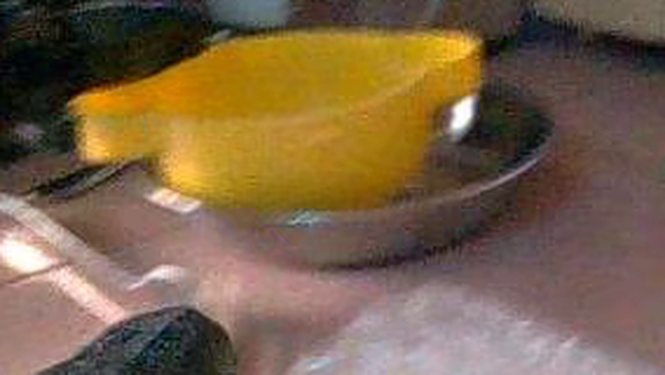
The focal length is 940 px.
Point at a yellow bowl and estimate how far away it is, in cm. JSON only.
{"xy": [296, 132], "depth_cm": 31.0}
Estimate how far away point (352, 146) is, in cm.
32.2
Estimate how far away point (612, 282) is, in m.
0.325
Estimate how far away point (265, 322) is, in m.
0.312
